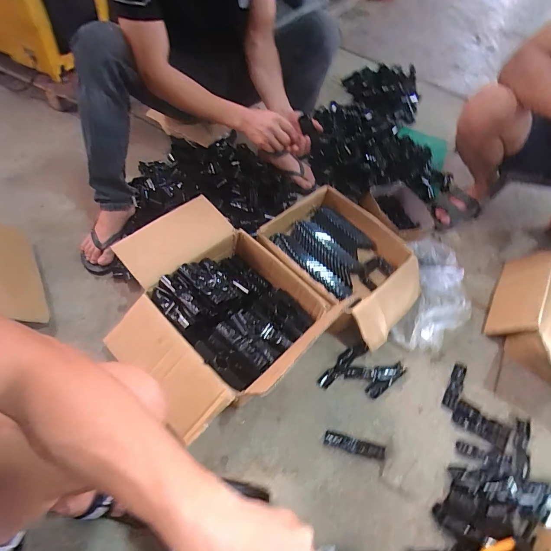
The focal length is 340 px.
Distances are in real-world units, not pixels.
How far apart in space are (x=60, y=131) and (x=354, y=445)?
1.361 meters

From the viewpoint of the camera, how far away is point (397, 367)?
0.853 metres

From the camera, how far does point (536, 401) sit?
0.869 m

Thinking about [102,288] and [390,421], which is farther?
[102,288]

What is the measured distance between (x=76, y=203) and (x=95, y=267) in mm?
238

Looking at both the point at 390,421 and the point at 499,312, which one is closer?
the point at 390,421

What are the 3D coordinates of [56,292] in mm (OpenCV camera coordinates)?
(-588, 46, 920)

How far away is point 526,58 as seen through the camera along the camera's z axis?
78.9cm

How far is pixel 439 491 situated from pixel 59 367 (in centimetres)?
77.1

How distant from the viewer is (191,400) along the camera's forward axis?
25.42 inches

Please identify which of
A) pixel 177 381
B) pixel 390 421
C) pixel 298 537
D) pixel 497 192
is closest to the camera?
pixel 298 537

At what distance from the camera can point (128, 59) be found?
2.552 feet

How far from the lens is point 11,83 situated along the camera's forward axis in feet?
4.097

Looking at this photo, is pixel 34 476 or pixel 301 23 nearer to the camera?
pixel 34 476

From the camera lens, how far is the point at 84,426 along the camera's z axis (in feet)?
0.940

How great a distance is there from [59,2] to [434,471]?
1.605 m

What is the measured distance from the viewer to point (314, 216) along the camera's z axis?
3.428 ft

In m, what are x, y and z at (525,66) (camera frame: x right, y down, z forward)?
(0.568, -0.475, 0.780)

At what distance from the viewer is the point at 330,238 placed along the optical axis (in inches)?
38.98

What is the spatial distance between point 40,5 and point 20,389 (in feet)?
4.208

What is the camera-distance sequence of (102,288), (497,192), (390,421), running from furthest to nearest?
1. (497,192)
2. (102,288)
3. (390,421)

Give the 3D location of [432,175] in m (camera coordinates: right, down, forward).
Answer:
(0.607, -0.387, 1.324)

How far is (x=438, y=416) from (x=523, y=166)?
2.556ft
